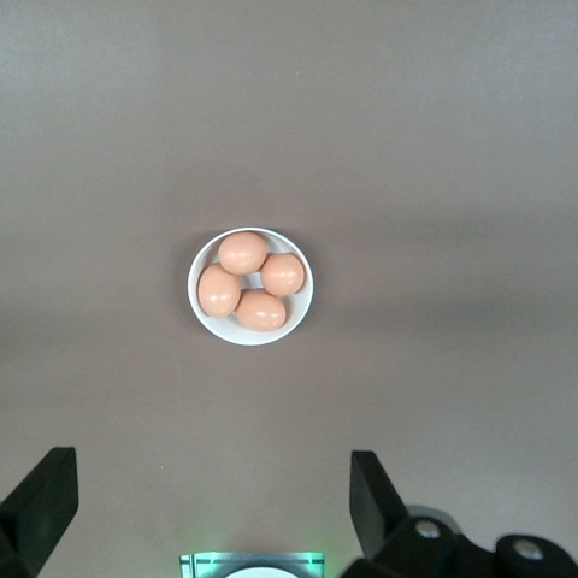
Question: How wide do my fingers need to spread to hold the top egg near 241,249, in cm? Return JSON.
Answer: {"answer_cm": 4.5}

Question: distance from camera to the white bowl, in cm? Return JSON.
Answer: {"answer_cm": 46.9}

